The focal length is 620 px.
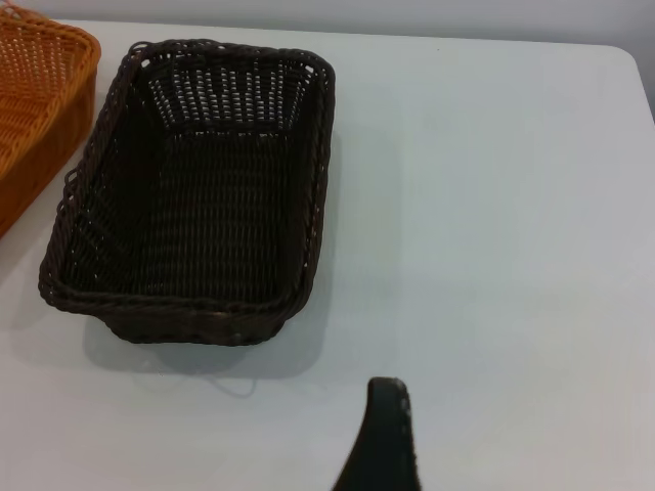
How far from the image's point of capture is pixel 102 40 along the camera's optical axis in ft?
2.323

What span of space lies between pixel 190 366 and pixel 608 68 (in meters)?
0.536

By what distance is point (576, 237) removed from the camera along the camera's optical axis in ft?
1.827

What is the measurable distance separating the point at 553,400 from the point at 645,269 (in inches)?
6.04

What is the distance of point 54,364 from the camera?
0.501 metres

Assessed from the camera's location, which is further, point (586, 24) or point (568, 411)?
point (586, 24)

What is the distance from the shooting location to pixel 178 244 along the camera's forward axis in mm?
548

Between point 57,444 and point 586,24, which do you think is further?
point 586,24

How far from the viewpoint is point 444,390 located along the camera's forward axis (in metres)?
0.485

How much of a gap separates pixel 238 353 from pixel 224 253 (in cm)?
9.2

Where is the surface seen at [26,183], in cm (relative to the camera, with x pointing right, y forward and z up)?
(-26.1, 55.3, 5.9)

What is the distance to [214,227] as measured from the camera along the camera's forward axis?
0.558 m

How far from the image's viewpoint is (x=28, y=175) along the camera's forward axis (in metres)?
0.551

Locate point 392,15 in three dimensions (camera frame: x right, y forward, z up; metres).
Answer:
(0.081, 0.716, 0.269)

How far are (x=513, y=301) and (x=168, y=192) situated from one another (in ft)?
1.059

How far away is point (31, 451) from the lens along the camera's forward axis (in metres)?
0.466

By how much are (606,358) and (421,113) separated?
299 mm

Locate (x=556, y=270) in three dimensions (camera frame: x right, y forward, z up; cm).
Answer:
(20.2, 53.9, -1.7)

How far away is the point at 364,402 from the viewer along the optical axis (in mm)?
481

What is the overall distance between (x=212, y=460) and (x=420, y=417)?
15.8 centimetres
